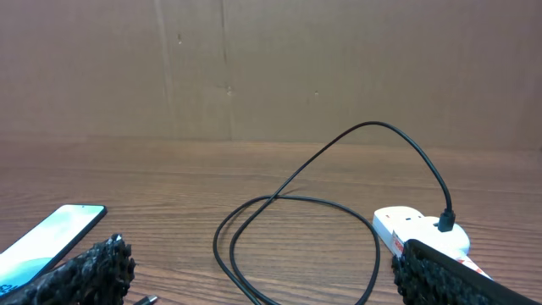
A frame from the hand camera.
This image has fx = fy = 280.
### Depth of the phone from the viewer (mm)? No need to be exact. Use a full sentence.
From where the picture was taken, the phone is about 333 millimeters away.

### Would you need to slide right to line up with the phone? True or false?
false

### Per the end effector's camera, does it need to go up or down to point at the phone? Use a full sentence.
Going by the hand-eye camera, the hand must shift toward the phone down.

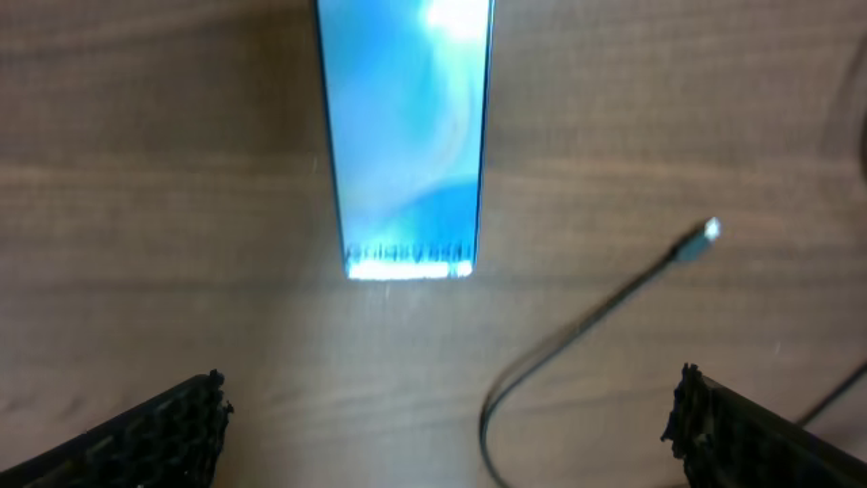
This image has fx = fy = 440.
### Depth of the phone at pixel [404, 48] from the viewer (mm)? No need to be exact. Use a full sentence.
From where the picture was taken, the phone is about 190 millimeters away.

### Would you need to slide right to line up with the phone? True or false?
false

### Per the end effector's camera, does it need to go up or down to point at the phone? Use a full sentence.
Going by the hand-eye camera, the hand must shift toward the phone up.

